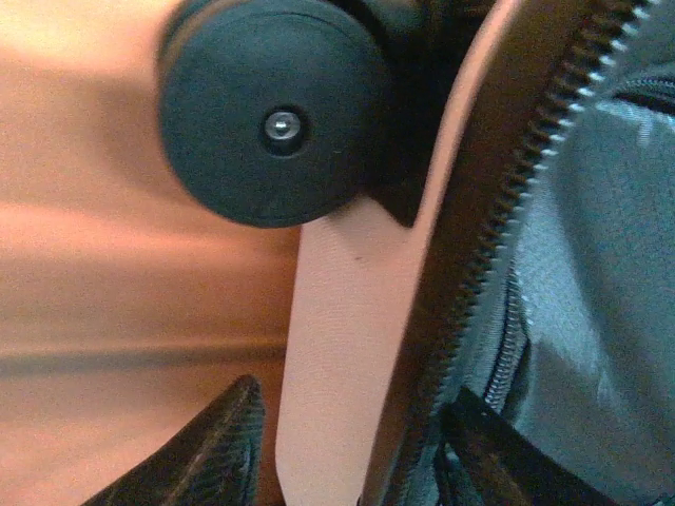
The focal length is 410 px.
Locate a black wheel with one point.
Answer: (275, 117)
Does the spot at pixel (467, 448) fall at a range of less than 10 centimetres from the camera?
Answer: yes
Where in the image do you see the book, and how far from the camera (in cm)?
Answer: not in this picture
